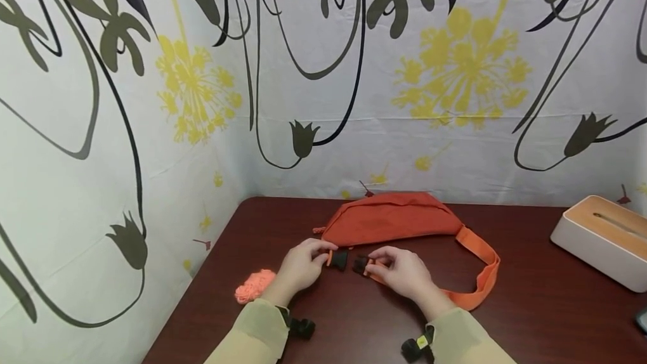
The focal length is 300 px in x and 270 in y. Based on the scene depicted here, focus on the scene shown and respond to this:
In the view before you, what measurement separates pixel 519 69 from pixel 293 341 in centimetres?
67.5

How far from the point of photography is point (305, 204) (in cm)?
83.8

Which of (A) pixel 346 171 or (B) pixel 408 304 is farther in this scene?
(A) pixel 346 171

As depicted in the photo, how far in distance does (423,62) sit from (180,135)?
1.591 feet

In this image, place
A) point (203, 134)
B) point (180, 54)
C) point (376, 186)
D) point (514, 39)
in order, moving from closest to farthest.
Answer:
1. point (514, 39)
2. point (180, 54)
3. point (203, 134)
4. point (376, 186)

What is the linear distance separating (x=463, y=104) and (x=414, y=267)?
368 millimetres

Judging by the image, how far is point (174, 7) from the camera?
0.585 meters

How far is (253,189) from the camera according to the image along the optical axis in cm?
86.4

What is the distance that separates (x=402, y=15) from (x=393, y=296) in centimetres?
56.7

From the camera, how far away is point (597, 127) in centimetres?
57.4

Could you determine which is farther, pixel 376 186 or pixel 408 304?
pixel 376 186

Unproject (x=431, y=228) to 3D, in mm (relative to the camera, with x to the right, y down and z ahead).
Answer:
(244, 116, 670)

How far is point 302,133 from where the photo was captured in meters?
0.698

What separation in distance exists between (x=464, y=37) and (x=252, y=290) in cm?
64.2

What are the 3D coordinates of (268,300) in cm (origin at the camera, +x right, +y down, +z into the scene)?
(-9.3, 22.4, 52.2)

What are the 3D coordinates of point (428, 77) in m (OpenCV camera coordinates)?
(0.201, -0.222, 0.565)

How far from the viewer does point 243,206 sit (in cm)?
83.4

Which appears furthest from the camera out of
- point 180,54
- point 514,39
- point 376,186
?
point 376,186

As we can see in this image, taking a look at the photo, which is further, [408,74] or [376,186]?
[376,186]

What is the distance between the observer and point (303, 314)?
570 mm

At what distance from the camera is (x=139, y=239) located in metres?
0.521

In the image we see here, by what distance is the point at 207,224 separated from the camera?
707 millimetres

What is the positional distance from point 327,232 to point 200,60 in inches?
19.26
